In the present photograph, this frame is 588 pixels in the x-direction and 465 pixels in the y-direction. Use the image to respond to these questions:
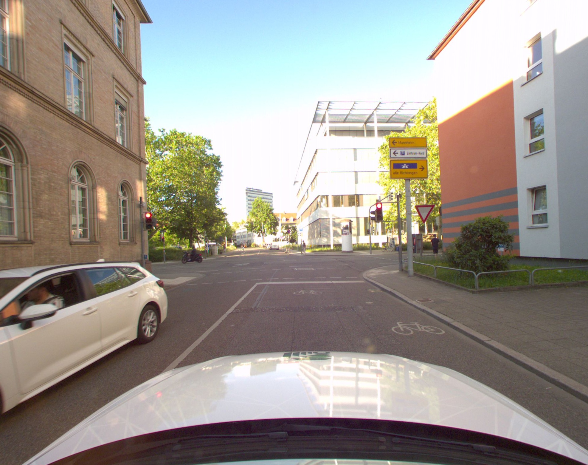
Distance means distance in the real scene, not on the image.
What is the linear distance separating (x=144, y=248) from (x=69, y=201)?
213 inches

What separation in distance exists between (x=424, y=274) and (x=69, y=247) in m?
12.2

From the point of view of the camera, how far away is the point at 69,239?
31.5ft

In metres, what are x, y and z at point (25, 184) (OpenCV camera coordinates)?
(-7.21, -1.26, 8.09)

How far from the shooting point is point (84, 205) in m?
11.1

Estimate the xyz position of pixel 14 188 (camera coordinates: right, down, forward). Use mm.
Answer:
(-7410, -1134, 8005)

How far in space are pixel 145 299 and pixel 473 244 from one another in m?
9.01

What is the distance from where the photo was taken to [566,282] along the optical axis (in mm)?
7239

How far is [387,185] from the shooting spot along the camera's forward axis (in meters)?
31.6

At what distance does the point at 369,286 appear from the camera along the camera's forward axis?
10.0 m

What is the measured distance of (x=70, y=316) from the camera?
339 cm

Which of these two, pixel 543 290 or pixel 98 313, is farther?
pixel 543 290

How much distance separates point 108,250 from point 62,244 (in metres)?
2.60

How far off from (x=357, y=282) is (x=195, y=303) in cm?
599

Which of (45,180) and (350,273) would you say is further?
(350,273)

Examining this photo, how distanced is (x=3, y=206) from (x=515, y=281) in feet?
44.6

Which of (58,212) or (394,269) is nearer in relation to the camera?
(58,212)

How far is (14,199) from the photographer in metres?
7.96

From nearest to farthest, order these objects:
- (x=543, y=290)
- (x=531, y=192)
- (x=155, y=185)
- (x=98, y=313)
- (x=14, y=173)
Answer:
(x=98, y=313)
(x=543, y=290)
(x=14, y=173)
(x=531, y=192)
(x=155, y=185)

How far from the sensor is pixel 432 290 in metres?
8.14

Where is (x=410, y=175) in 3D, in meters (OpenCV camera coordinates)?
(4.53, -2.15, 11.09)

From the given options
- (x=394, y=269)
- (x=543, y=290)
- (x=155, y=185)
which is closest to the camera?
(x=543, y=290)

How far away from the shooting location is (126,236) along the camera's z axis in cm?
1391
